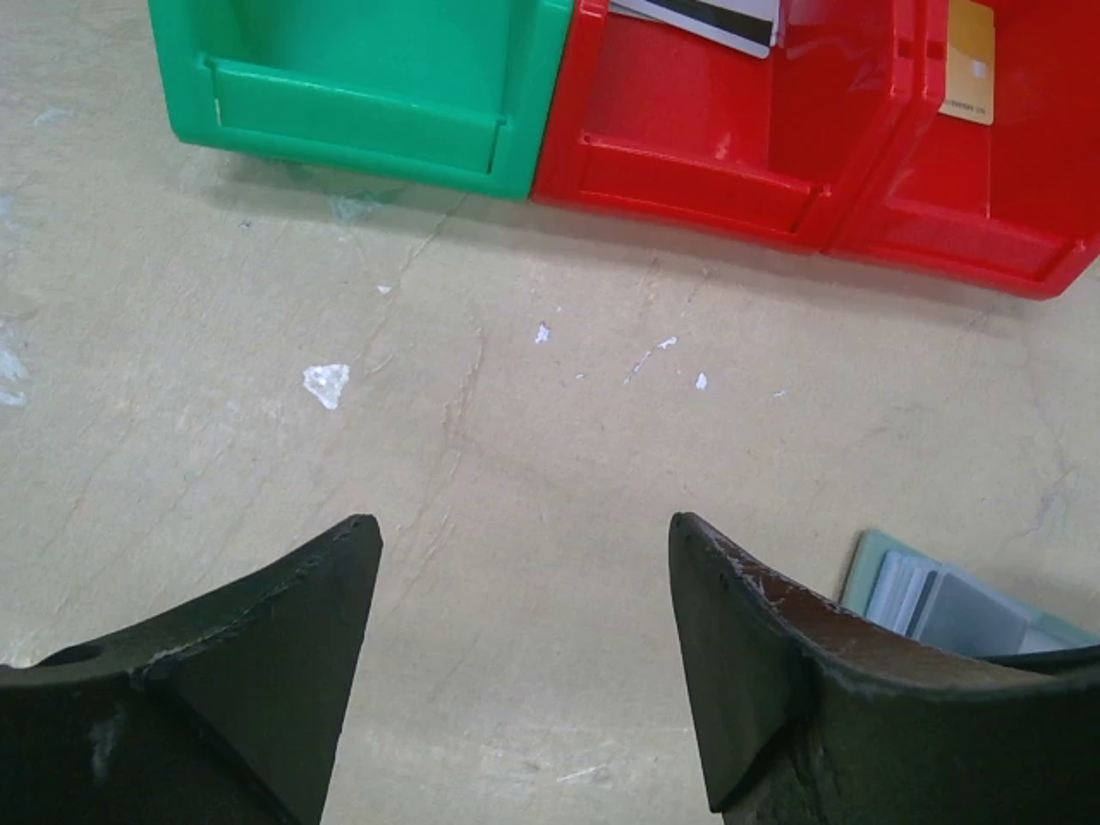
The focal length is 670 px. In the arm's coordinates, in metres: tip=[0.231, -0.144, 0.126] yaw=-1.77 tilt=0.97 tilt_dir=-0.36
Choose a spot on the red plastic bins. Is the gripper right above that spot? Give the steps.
Red plastic bins: at (722, 138)
Where the gripper would land: (469, 518)
Gap right in the picture ≈ 0.108 m
Gap up in the picture ≈ 0.165 m
Picture right, in the arm's axes = (cos(yaw), sin(yaw)) = (cos(-1.77), sin(-1.77)) = (-0.198, -0.980)
Picture up, in the arm's axes = (-sin(yaw), cos(yaw)) = (0.980, -0.198)
Move = gap right · picture right + gap up · picture up = 0.108 · (-0.198, -0.980) + 0.165 · (0.980, -0.198) = (0.140, -0.139) m
Target = tip + move = (0.231, -0.144) + (0.140, -0.139) = (0.371, -0.283) m
Distance to move = √(0.140² + (-0.139)²) = 0.197 m
Lined up (within 0.02 m)? 0.197 ≥ 0.02, so no
